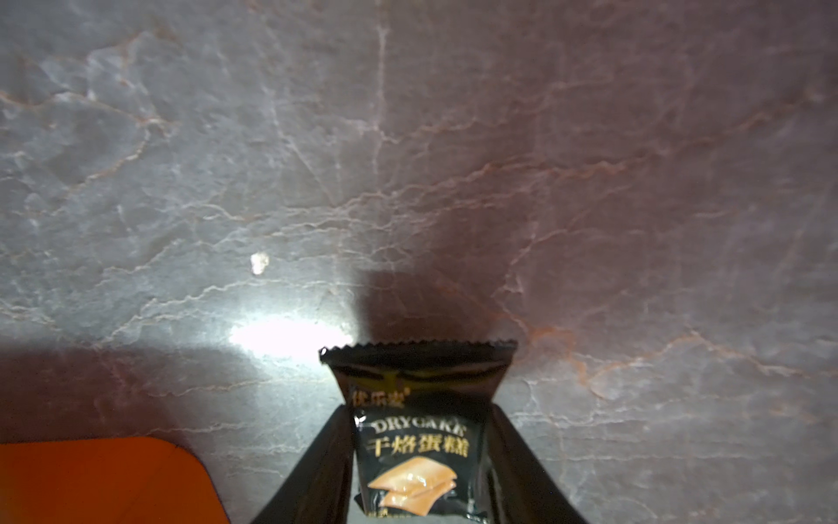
1. I need to point straight at the black packet seen at (417,390). How much left/right, how much up/down (metres)?
right: 0.001 m, up: 0.015 m
2. Depth to the black packet seen at (417,390), please.
Options: 0.154 m | 0.089 m
0.089 m
